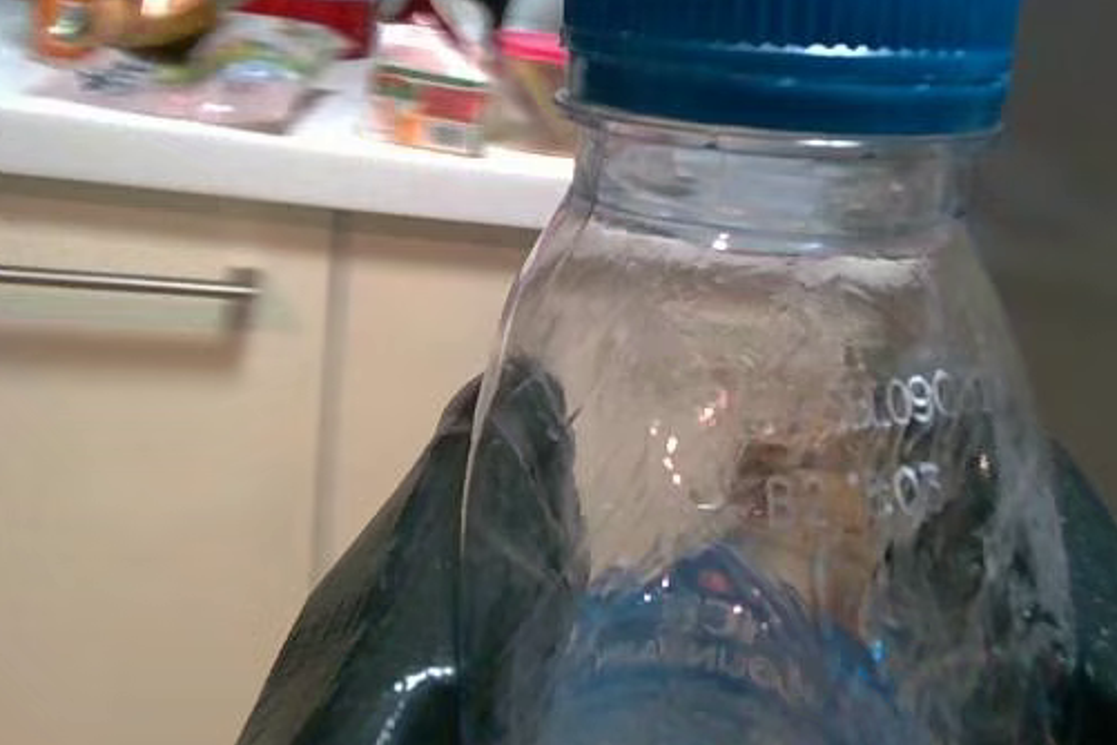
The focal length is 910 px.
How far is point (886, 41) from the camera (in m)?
0.061
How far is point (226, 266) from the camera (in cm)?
51.7
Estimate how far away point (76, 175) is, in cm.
47.2
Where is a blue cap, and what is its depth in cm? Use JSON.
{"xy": [790, 18], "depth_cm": 6.1}
